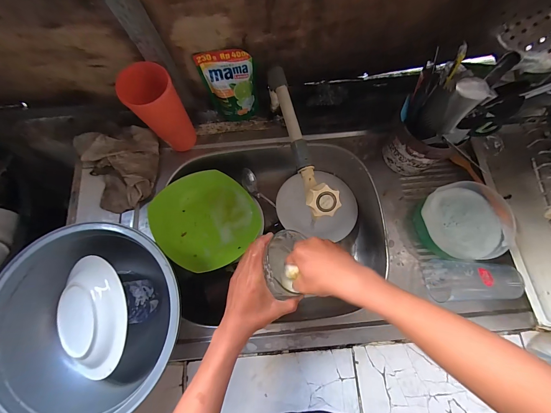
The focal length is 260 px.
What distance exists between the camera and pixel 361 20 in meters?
0.455

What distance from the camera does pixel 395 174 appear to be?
0.584 m

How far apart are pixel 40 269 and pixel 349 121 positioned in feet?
2.238

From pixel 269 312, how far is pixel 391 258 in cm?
28.7

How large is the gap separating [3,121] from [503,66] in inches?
40.98

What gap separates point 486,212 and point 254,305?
47.5cm

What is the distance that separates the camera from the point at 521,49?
0.381m

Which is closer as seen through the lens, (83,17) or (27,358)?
(83,17)

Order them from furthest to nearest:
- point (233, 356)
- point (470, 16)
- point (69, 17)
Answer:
point (470, 16) > point (69, 17) > point (233, 356)

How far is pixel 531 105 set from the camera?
0.589m

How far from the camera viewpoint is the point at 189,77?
0.536m

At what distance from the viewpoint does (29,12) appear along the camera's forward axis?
39.5 centimetres

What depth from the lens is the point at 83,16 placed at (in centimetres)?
39.3

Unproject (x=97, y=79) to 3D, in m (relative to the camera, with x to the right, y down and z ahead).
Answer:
(-0.375, -0.267, 0.556)

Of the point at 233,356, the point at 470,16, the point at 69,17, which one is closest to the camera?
the point at 233,356

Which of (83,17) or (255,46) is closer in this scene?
(83,17)

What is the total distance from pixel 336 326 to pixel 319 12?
54.5cm

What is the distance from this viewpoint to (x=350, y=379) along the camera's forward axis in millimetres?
463

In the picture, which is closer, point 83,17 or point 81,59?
point 83,17

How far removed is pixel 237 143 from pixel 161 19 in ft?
0.876

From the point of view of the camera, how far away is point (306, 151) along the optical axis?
0.462 meters

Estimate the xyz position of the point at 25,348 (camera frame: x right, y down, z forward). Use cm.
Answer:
(-41.6, 23.6, 44.0)

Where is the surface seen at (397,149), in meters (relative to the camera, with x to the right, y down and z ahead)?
(0.243, -0.115, 0.526)
